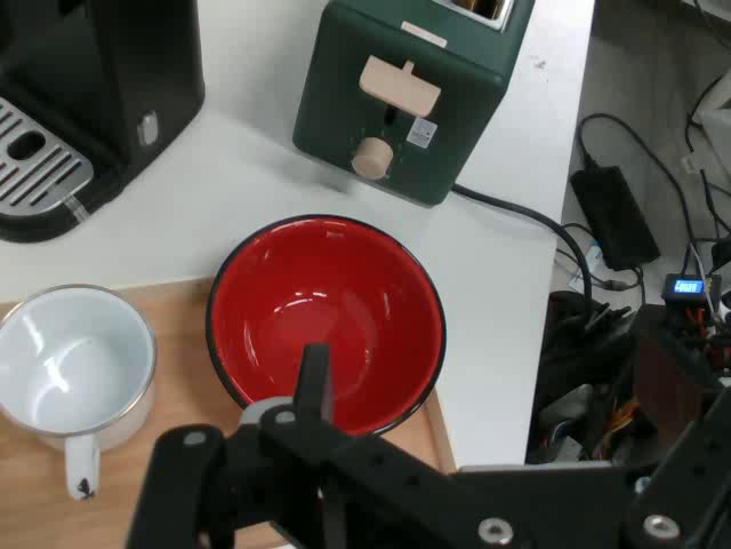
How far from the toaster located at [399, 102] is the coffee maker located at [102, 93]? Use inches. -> 7 in
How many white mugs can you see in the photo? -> There is one white mug.
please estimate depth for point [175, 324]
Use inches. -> 19 in
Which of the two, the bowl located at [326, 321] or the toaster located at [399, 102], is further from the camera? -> The bowl
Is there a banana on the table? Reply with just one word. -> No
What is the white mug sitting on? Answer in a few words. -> A light wooden tray
